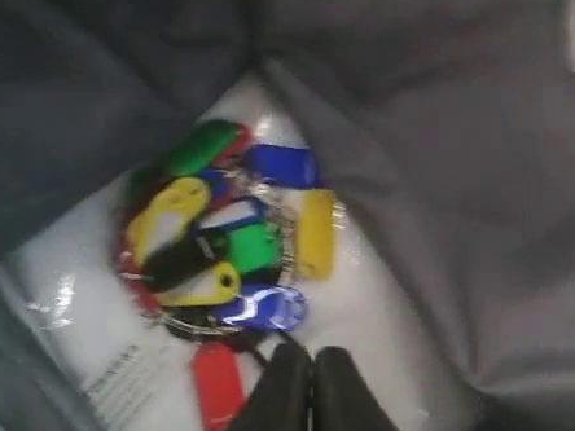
The camera depth at the spot at pixel <113, 298> is 30.8 cm.
Comparing the spot at pixel <65, 370> with the spot at pixel <275, 375>, the nearer to the camera is the spot at pixel <275, 375>.
The picture puts the spot at pixel <31, 49> at a depth of 25.2 cm.
The distance between the lens and the spot at pixel <5, 199> is 26.5 cm.
The segment joining the spot at pixel <517, 71> and the spot at pixel <31, 49> has a length of 25.3 cm.
From the spot at pixel <275, 375> to the spot at pixel <86, 412> it is 20.5 cm.
